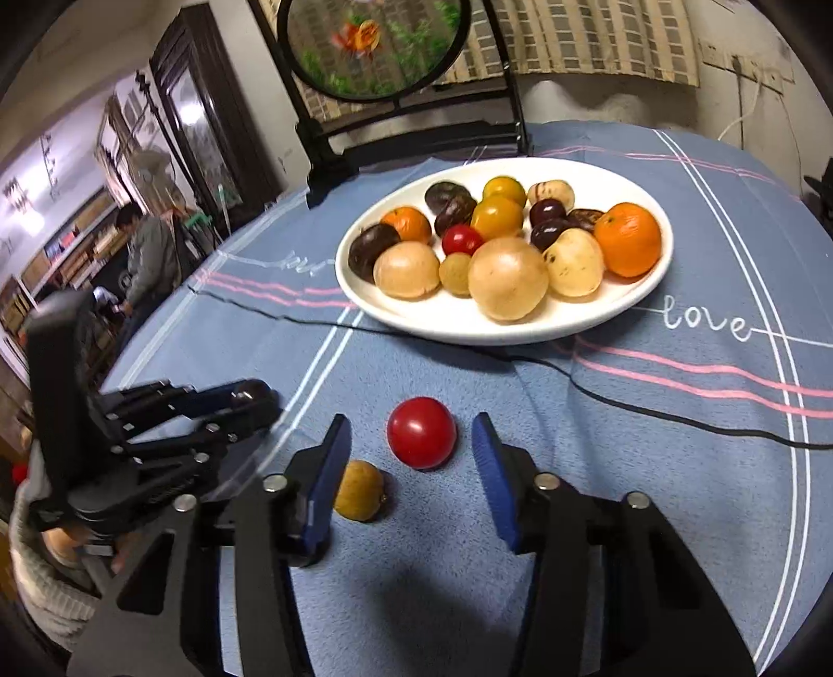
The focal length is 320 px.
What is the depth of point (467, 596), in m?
0.09
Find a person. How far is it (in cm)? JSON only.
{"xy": [151, 255], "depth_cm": 132.1}
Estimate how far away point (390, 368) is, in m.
0.19
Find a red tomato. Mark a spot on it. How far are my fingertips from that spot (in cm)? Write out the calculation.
Where the fingertips would meet: pixel (415, 428), depth ≈ 12.9 cm
Red tomato: pixel (422, 433), depth ≈ 13.1 cm
Forward = object depth − fingertip depth = 13.1 − 12.9 = 0.2 cm
Right of the fingertips ≈ 0.3 cm
Down from the fingertips ≈ 0.3 cm
Distance = √(forward² + right² + down²) = √(0.2² + 0.3² + 0.3²) = 0.5 cm
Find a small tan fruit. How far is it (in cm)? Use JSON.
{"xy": [360, 490], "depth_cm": 12.4}
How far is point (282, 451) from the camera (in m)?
0.17
